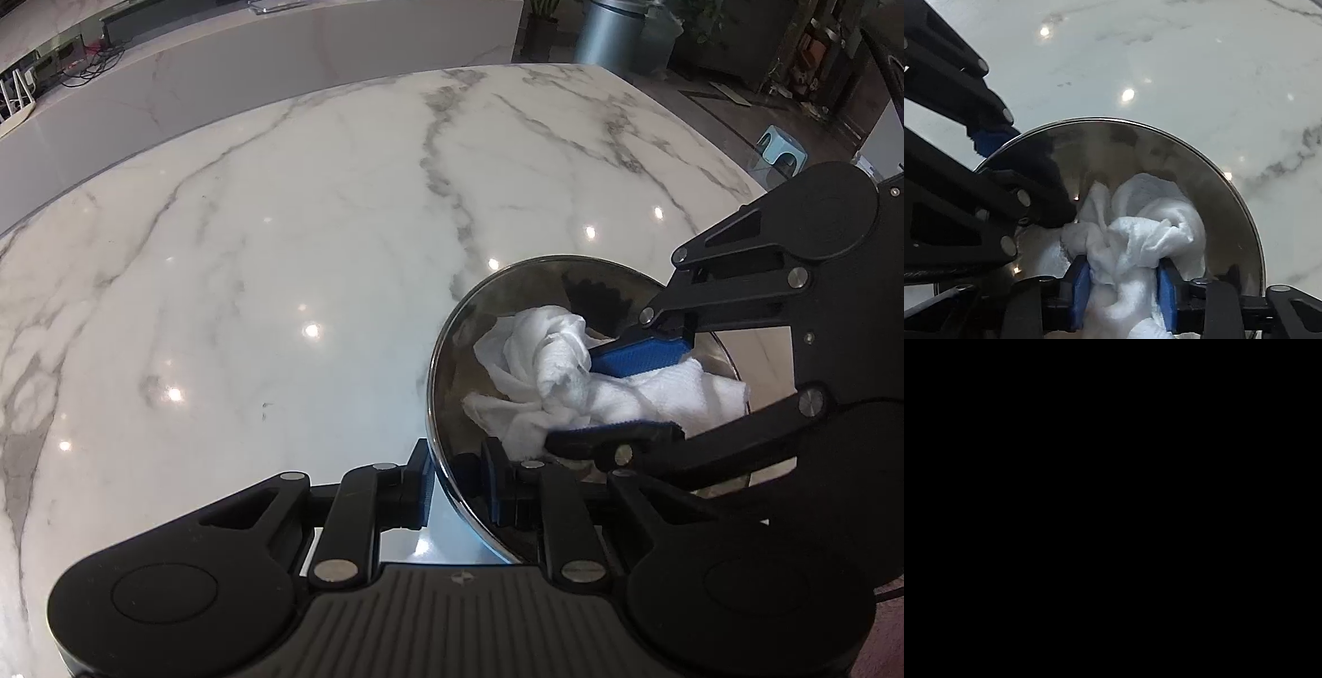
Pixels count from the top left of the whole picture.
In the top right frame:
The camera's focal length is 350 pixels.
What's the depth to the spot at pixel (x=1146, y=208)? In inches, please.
About 5.5 in from the camera.

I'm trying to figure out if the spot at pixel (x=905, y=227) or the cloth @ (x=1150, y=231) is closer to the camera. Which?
The spot at pixel (x=905, y=227).

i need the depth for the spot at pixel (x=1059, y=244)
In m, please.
About 0.145 m.

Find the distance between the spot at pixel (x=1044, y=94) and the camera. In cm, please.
24.3 cm, roughly.

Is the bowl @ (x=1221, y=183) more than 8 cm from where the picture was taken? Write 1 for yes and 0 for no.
1

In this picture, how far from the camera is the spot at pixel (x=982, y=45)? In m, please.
0.259 m from the camera.

